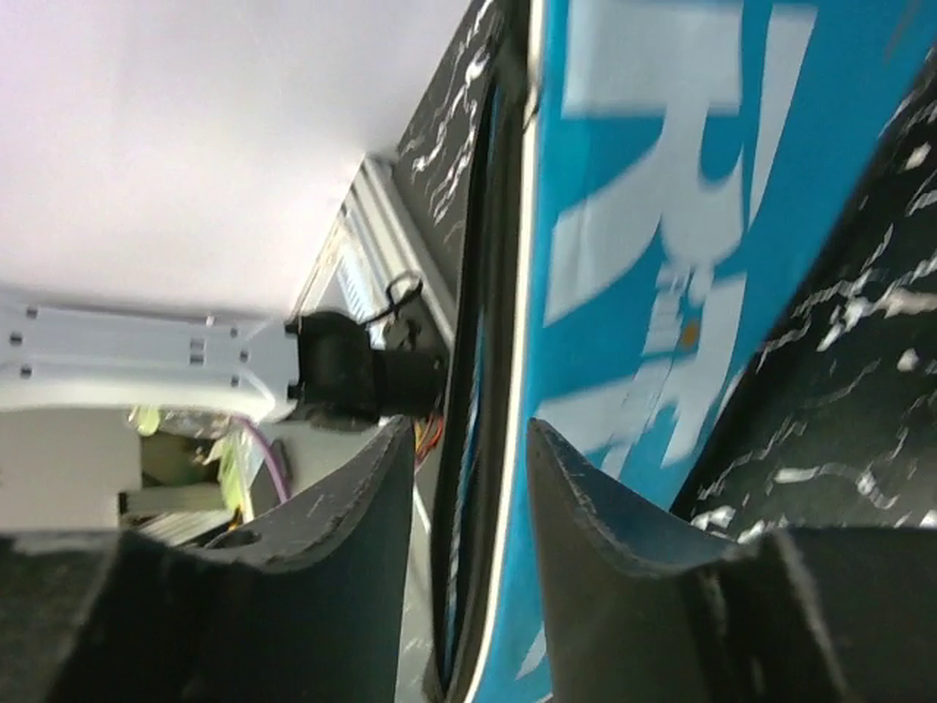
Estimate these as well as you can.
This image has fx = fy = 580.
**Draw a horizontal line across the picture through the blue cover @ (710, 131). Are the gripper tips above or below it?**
Below

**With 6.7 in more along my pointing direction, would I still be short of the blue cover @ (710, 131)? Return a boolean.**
False

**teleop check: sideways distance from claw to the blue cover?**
Right 3.0 in

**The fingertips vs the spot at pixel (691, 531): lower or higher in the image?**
Higher

